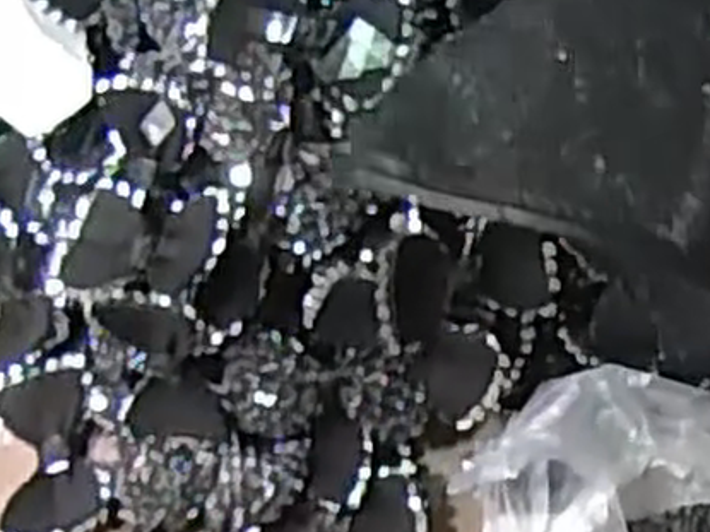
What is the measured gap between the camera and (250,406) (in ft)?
1.993

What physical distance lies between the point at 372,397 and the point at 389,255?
0.222ft

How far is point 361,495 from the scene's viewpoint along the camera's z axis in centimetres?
60.6

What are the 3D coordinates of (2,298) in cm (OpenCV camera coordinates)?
(-17.6, 1.6, 70.9)

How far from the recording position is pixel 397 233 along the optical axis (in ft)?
1.867

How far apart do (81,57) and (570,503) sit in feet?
1.049

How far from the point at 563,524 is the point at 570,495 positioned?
0.016 meters

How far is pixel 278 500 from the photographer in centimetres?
61.9

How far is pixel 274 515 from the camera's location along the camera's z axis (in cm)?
61.6

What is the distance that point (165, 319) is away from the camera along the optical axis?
23.65 inches

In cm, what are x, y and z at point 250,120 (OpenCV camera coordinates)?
(-4.3, -6.4, 57.4)

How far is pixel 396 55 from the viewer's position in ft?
1.863

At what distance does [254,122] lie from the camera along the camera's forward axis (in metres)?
0.572

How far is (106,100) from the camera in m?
0.624

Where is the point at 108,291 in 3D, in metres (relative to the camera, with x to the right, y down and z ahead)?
(-0.106, 0.011, 0.605)
